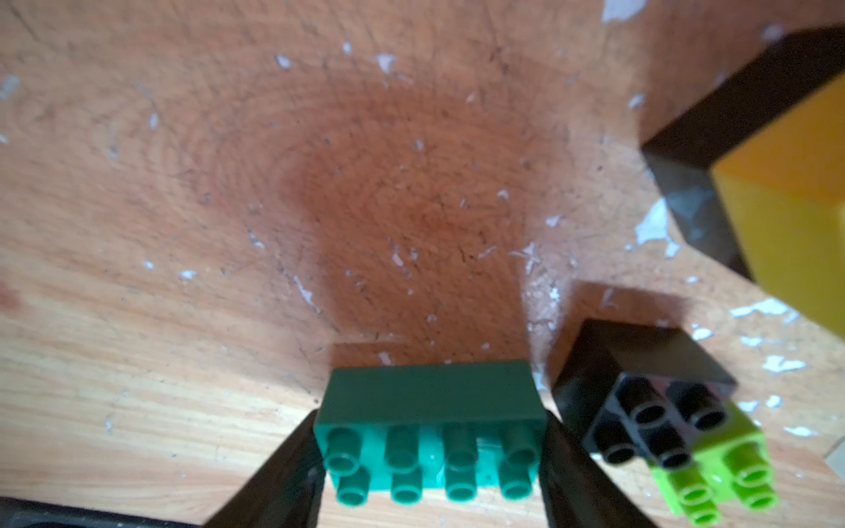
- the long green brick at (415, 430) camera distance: 81 millimeters
